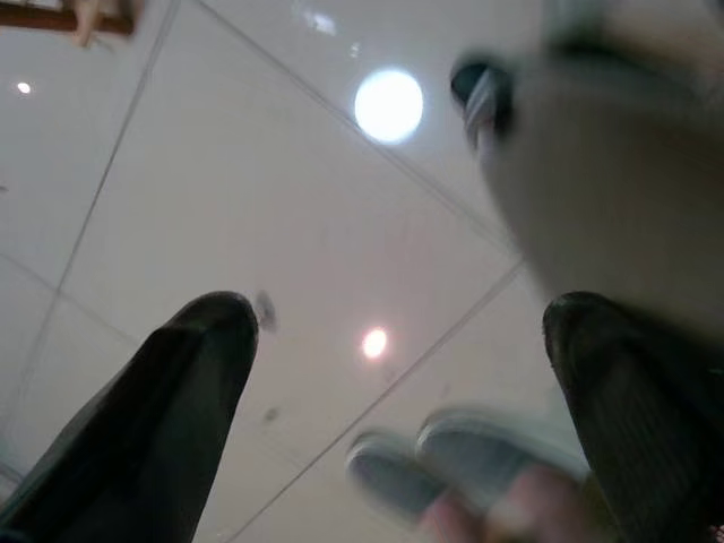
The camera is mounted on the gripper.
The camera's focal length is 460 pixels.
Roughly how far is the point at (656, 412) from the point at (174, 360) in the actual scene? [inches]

2.9 inches

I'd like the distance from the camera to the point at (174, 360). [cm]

7.0 centimeters

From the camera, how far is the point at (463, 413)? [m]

0.733 meters

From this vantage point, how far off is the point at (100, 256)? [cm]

79.3 centimeters

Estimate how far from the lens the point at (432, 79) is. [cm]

55.3 centimeters

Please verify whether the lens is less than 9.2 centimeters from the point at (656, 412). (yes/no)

yes

